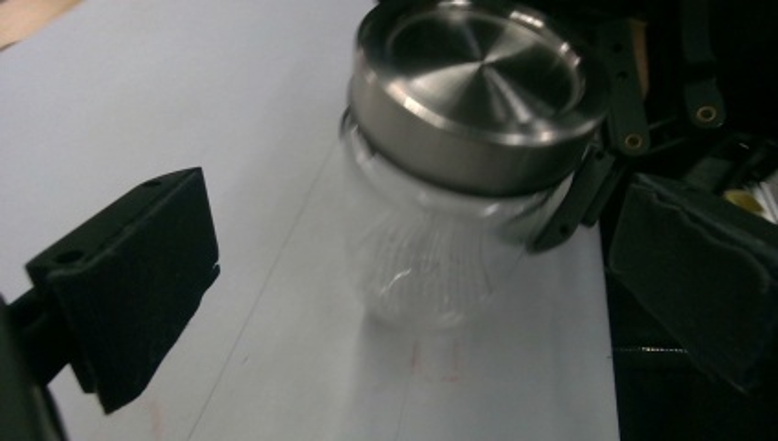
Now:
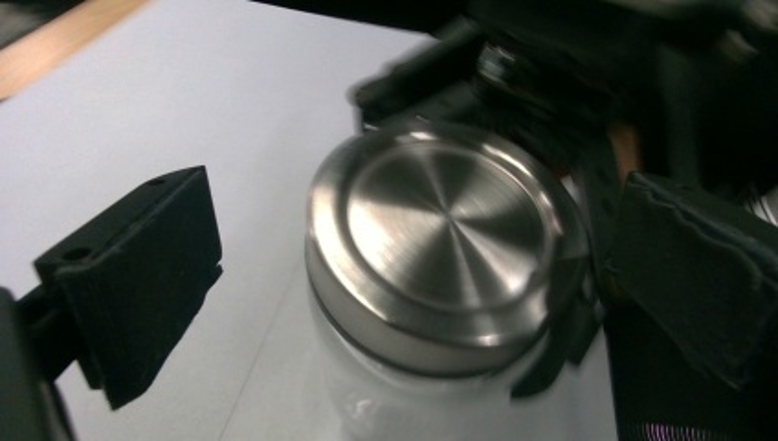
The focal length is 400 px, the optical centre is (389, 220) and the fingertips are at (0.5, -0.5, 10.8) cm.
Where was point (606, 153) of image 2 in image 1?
[622, 28]
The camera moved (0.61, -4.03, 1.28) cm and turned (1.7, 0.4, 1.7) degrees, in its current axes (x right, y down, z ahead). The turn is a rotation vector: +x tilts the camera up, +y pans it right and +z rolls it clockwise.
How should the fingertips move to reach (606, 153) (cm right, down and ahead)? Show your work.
In image 1: (622, 28)
Lens distortion: small
Corrected for the turn = (622, 28) rotated by (-1.7, -0.4, -1.7) degrees = (610, 36)
Disparity in y = 36 − 153 = -117 px
Pixels from centre = 36 − 220 = -184 px
Depth = (focal length × move down − pixels from centre × move ahead) / disparity = (400 × (-4.03) − (-184) × 1.28) / (-117) = (-1612 − (-235.52)) / (-117) = -1376.48 / (-117) = 11.8 cm
Right of the camera = (x − centre x) × depth / focal length = (606 − 389) × 11.8 / 400 = 6.4 cm
Down from the camera = (y − centre y) × depth / focal length = (153 − 220) × 11.8 / 400 = -2.0 cm
From the fingertips = (right, down, depth) − fingertips = (6.4, -2.0, 11.8) − (0.5, -0.5, 10.8) = (5.9, -1.5, 1.0) cm
Would the fingertips close on that exact spot? no
